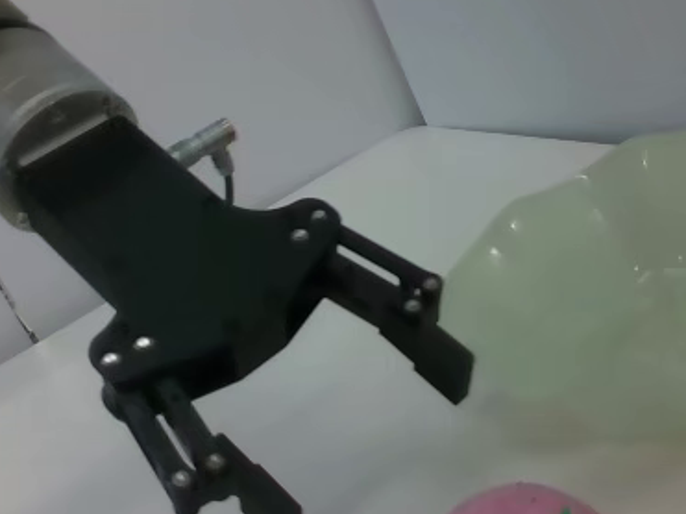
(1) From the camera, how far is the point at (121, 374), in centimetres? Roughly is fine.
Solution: 32 cm.
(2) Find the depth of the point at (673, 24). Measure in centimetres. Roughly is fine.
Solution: 63 cm.
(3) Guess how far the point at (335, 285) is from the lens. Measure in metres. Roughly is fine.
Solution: 0.37 m.
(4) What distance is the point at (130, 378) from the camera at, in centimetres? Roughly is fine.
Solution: 32 cm.
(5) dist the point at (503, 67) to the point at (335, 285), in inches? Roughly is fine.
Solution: 18 in.
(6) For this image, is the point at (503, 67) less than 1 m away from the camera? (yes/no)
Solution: Yes.
